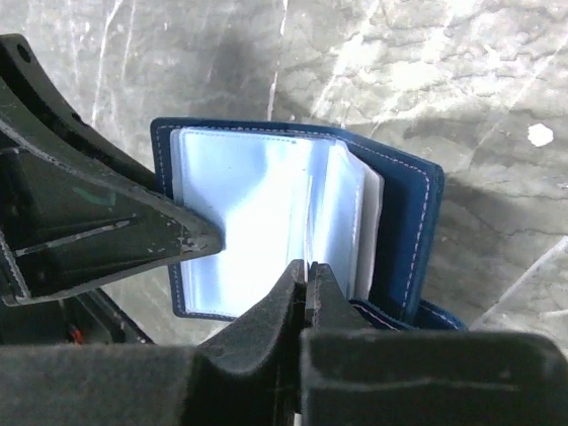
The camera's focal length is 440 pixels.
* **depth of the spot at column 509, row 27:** 128 mm.
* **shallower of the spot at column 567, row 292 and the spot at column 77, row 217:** The spot at column 567, row 292.
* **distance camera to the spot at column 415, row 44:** 151 mm.
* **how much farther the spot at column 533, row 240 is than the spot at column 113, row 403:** 102 mm.
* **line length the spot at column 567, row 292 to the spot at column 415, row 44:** 97 mm.
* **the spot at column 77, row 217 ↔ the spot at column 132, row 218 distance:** 20 mm.
